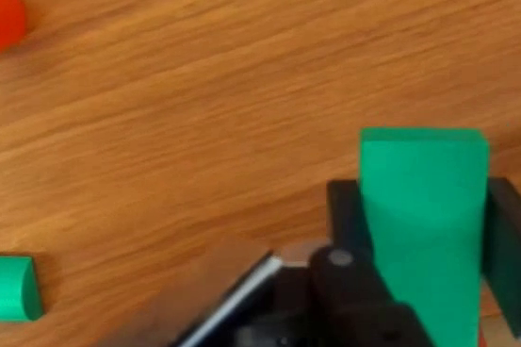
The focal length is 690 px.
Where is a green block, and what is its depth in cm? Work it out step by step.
Position in the image: (3, 287)
Endpoints: (4, 256), (4, 321)
Size in pixels = 321 - 256 = 65 px
Actual size: about 3.2 cm
Depth = focal length * actual size / size in pixels = 690 * 3.2 / 65 = 34.0 cm
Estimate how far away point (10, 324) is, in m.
0.37
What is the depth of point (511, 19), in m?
0.29
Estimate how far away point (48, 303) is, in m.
0.36
